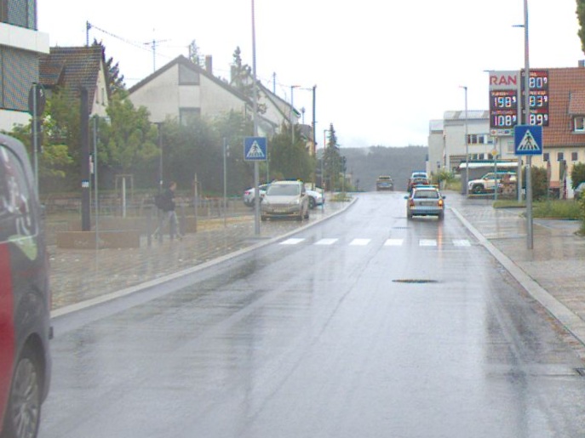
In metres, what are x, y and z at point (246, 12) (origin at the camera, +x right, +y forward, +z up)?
(-1.49, 45.79, 6.49)

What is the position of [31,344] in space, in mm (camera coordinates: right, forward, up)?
(-1435, 7929, -666)

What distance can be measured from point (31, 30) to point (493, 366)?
45.2 meters

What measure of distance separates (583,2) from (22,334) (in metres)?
30.6

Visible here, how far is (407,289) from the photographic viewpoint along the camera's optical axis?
35761 mm

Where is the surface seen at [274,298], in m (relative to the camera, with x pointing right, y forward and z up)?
(-0.56, 46.28, -2.52)

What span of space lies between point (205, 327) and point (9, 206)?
3845 centimetres

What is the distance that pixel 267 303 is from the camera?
4626 cm

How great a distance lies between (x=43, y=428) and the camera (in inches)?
326

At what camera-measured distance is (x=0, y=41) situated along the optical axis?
71.7 m

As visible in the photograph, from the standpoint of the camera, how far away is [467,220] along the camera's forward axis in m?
35.9

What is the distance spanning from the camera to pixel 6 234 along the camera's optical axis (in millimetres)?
7569

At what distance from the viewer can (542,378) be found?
116 ft

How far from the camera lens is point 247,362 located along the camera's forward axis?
152 feet

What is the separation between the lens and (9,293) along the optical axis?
7537mm
